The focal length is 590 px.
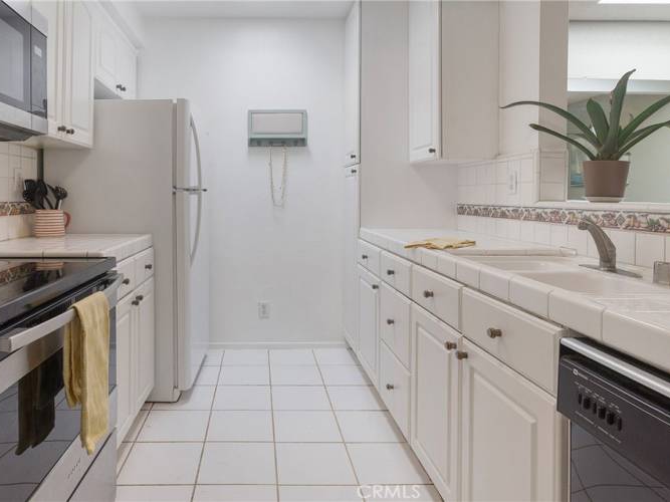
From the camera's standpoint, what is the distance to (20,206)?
2.84 m

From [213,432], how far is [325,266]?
71.9 inches

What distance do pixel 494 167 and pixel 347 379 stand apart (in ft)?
5.08

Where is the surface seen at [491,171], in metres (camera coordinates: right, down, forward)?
(0.81, -0.41, 3.05)

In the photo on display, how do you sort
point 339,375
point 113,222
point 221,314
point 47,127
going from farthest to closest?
point 221,314 → point 339,375 → point 113,222 → point 47,127

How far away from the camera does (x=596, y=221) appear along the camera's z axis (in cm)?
206

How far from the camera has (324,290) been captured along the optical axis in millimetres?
4400

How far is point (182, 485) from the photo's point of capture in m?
2.29

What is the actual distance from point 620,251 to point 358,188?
1926mm

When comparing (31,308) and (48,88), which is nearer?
(31,308)

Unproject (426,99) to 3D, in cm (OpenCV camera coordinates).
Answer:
(50, -82, 322)

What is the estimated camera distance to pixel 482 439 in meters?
1.59

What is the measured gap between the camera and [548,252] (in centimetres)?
221

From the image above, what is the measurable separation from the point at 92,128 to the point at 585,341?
8.75 feet

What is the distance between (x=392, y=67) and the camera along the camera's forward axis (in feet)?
11.9

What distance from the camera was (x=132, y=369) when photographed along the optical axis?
2634mm

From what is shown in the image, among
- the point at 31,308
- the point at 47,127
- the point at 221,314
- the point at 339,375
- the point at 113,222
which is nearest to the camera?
the point at 31,308

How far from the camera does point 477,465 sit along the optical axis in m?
1.63

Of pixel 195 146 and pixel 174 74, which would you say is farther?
pixel 174 74

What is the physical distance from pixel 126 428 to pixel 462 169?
2290 mm

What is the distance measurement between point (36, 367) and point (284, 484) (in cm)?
116

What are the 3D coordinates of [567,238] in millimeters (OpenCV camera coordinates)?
(897, -49, 2271)

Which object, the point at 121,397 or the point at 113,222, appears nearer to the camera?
the point at 121,397
